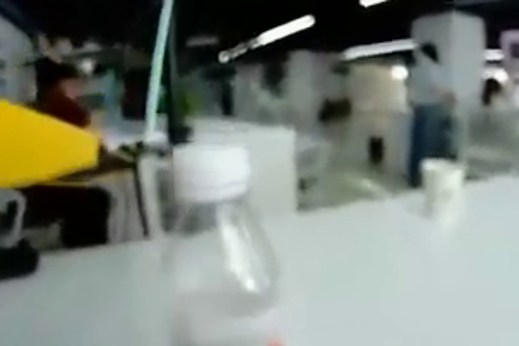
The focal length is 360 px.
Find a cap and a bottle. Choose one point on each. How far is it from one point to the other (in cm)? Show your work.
Cap: at (211, 170), depth ≈ 14.3 cm
Bottle: at (218, 262), depth ≈ 14.9 cm
Difference in the image plane ≈ 3.8 cm
Depth difference = 14.9 − 14.3 = 0.6 cm
Distance = √(difference in the image plane² + depth difference²) = √(3.8² + 0.6²) = 3.8 cm
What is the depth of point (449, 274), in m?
0.362
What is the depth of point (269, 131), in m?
2.005
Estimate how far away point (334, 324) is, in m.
0.307
